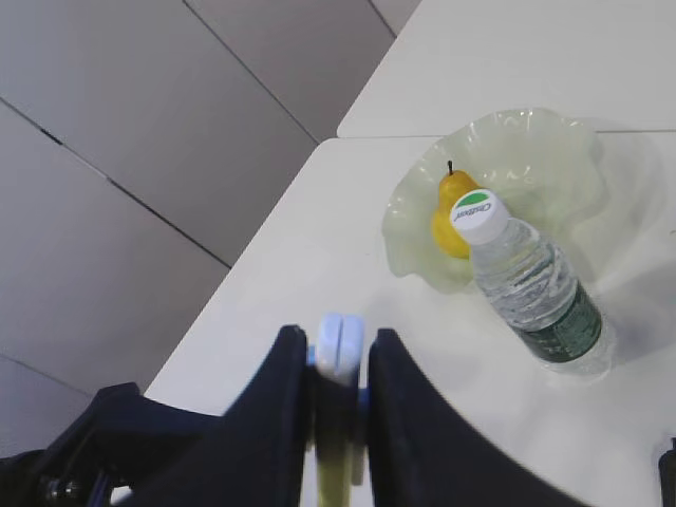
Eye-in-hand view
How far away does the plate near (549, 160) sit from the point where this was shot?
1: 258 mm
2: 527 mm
2

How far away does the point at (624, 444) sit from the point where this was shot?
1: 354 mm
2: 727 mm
1

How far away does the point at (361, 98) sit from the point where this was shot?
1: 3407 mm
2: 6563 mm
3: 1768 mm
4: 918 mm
4

